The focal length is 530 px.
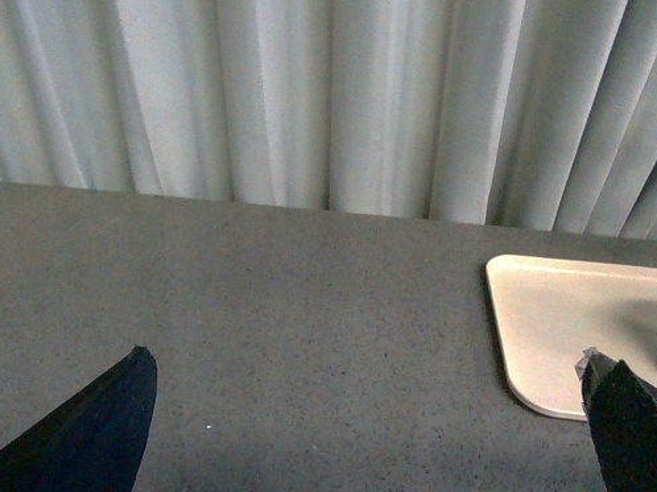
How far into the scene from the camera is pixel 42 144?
0.72 meters

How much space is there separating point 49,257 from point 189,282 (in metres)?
0.18

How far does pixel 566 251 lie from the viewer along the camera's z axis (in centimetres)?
63.4

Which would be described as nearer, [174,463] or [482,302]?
[174,463]

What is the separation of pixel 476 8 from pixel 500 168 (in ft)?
0.65

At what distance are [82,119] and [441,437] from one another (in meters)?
0.60

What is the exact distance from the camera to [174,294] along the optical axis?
535 millimetres

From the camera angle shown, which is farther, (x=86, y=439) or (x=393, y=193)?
(x=393, y=193)

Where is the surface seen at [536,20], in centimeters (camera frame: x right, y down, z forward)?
(21.6, -23.5, 55.4)

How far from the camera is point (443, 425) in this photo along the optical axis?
1.289 feet

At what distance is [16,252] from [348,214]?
40.9 centimetres

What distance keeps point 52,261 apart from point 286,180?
0.992 ft

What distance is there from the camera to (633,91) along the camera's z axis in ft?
1.79

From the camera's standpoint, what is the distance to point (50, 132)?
0.69 metres

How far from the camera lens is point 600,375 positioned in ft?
0.31

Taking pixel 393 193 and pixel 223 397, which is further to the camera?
pixel 393 193

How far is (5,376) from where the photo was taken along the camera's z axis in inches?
16.64

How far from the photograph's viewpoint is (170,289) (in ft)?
1.78

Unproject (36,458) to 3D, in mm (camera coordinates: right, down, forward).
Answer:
(-39, 28, 68)

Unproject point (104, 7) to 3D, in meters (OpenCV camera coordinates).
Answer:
(-0.252, -0.269, 0.589)

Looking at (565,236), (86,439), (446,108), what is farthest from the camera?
(565,236)

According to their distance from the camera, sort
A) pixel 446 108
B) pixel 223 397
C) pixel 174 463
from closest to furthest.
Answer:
1. pixel 174 463
2. pixel 223 397
3. pixel 446 108

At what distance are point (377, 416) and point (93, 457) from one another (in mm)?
345
